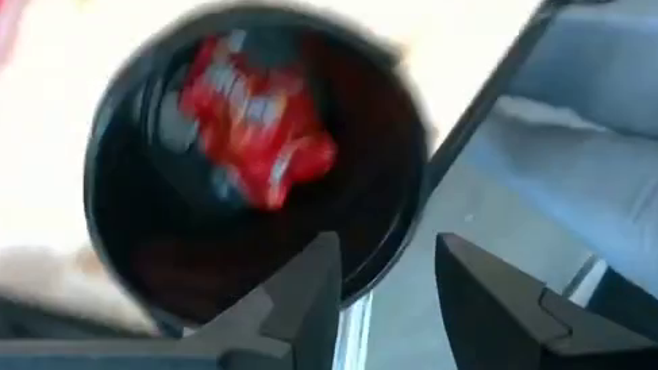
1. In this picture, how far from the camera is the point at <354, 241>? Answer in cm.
23.7cm
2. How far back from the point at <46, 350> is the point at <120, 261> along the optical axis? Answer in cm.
13.7cm
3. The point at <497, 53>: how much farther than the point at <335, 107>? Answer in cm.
6.2cm
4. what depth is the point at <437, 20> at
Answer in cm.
30.3cm
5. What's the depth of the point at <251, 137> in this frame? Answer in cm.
26.2cm
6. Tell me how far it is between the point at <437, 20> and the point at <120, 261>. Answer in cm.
25.0cm
